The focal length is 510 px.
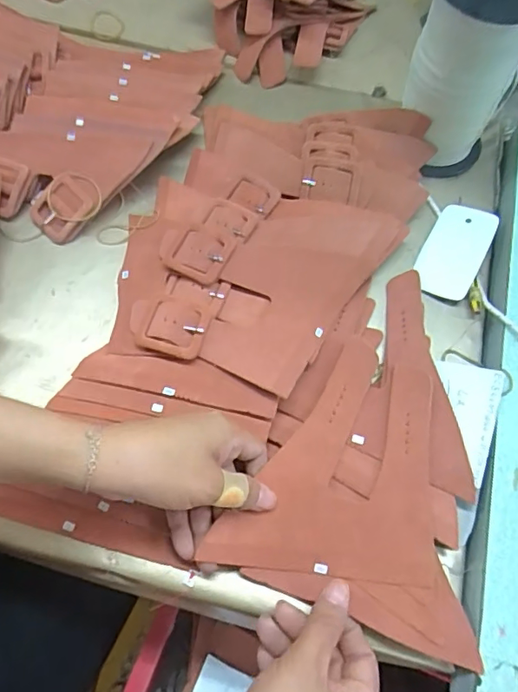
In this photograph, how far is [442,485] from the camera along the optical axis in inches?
14.12

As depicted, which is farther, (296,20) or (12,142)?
(296,20)

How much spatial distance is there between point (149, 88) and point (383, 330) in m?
0.338

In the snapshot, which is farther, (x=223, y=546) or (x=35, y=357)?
(x=35, y=357)

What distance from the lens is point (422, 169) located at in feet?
1.636

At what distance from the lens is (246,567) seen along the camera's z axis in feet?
1.137

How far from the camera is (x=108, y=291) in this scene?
1.452ft

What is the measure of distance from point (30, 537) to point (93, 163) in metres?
0.317

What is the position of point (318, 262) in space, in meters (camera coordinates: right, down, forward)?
(0.051, -0.071, 0.434)

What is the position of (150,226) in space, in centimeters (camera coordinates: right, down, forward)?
(-9.9, -11.0, 46.8)

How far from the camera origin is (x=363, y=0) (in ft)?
2.087

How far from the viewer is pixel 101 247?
1.533ft

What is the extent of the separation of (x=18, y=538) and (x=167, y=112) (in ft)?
1.260

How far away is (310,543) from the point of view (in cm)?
35.1

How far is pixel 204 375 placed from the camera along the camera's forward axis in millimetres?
390

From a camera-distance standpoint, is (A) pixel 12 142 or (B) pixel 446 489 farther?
(A) pixel 12 142

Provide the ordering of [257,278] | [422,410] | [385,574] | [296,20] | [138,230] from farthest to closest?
[296,20] → [138,230] → [257,278] → [422,410] → [385,574]

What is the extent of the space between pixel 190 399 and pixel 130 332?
2.93 inches

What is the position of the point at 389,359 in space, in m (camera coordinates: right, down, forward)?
(0.105, 0.010, 0.410)

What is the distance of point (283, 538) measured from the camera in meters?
0.350

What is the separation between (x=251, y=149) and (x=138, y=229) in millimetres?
134

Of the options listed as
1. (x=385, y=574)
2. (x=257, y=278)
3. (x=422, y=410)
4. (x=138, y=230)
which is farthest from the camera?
(x=138, y=230)

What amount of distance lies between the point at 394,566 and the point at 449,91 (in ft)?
1.284
